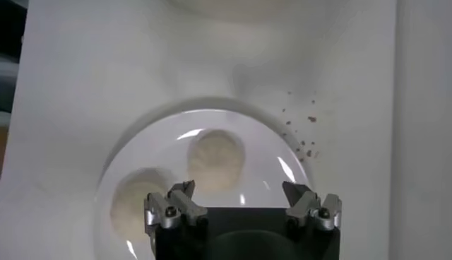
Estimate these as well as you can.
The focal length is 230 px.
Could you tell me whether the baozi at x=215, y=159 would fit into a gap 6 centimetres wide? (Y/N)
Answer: N
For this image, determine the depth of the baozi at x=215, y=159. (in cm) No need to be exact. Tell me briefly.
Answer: The baozi at x=215, y=159 sits 35 centimetres from the camera.
